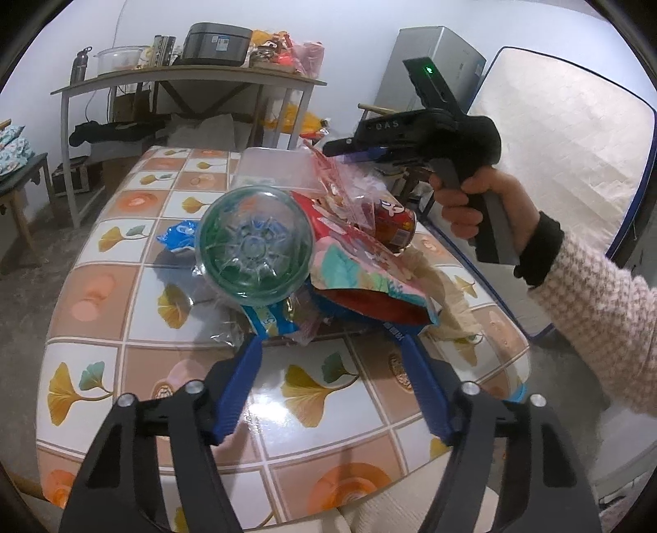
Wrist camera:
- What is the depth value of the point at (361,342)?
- 236 millimetres
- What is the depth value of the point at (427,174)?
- 1420 millimetres
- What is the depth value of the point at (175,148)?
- 517 millimetres
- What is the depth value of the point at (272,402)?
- 167 millimetres
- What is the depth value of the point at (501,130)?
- 1257 millimetres
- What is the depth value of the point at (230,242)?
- 136 millimetres
